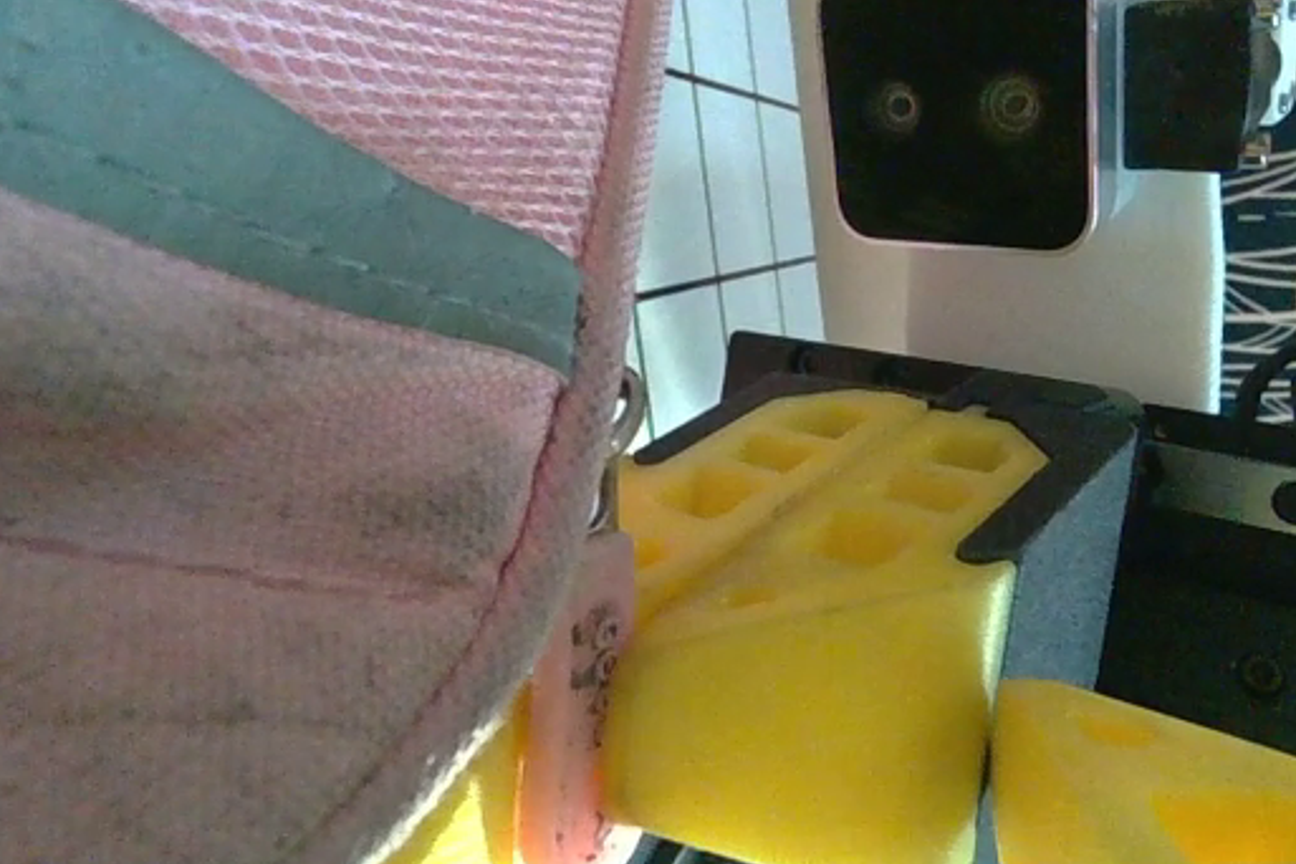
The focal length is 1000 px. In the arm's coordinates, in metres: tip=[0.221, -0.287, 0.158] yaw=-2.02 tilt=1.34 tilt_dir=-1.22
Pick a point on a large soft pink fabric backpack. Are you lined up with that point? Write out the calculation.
Large soft pink fabric backpack: at (291, 256)
Going straight down, the gripper lands at: (765, 725)
Gap right in the picture ≈ -0.054 m
Gap up in the picture ≈ 0.027 m
Picture right, in the arm's axes = (cos(yaw), sin(yaw)) = (cos(-2.02), sin(-2.02)) = (-0.434, -0.901)
Picture up, in the arm's axes = (-sin(yaw), cos(yaw)) = (0.901, -0.434)
Move = gap right · picture right + gap up · picture up = -0.054 · (-0.434, -0.901) + 0.027 · (0.901, -0.434) = (0.048, 0.037) m
Goal = tip + move = (0.221, -0.287) + (0.048, 0.037) = (0.269, -0.250) m
Length of the move = √(0.048² + 0.037²) = 0.061 m
Lined up (within 0.02 m)? 0.061 ≥ 0.02, so no
